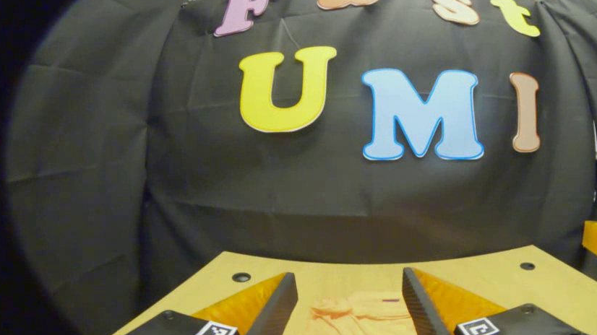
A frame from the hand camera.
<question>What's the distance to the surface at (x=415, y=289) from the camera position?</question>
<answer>Looks like 9.9 centimetres.</answer>
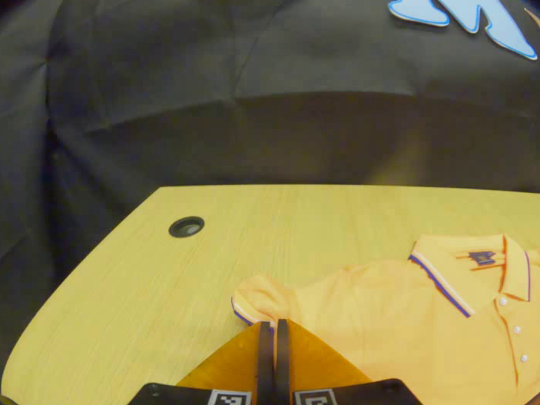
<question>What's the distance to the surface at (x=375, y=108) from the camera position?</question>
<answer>Looks like 36.8 centimetres.</answer>
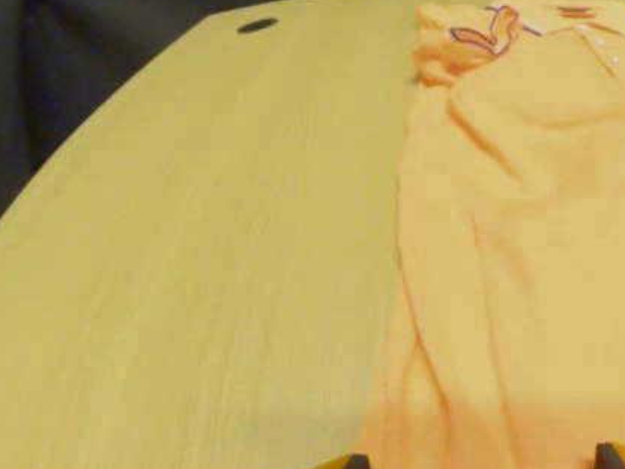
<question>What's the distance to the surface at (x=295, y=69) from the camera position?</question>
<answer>Looks like 47.6 centimetres.</answer>
